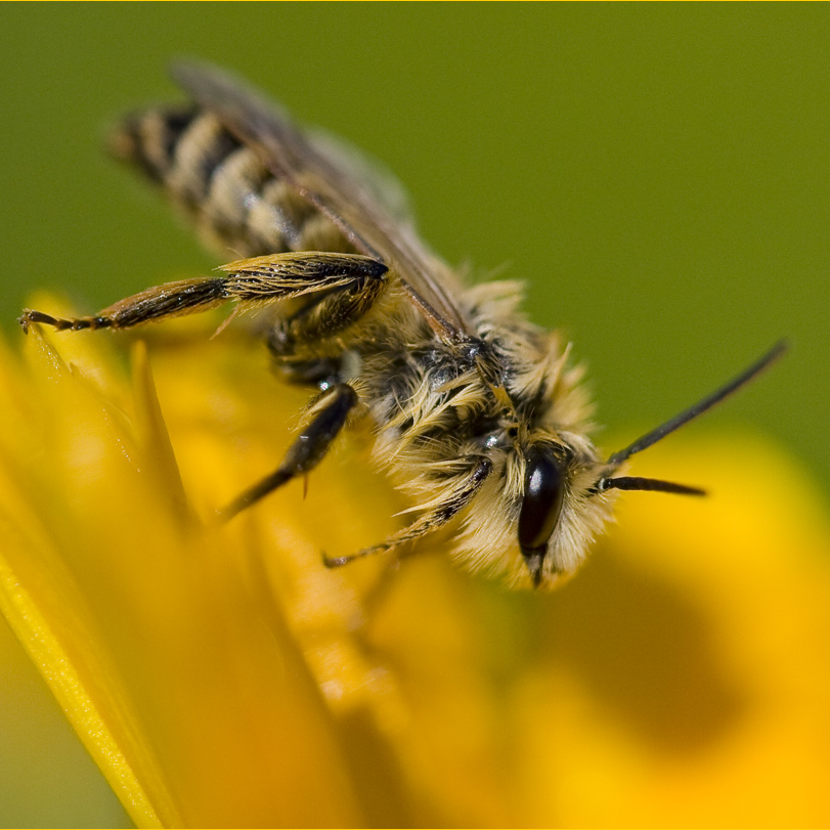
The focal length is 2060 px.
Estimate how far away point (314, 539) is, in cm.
3.5
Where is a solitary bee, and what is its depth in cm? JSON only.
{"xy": [381, 339], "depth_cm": 3.5}
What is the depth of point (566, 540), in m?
0.033
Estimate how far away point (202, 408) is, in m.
0.035
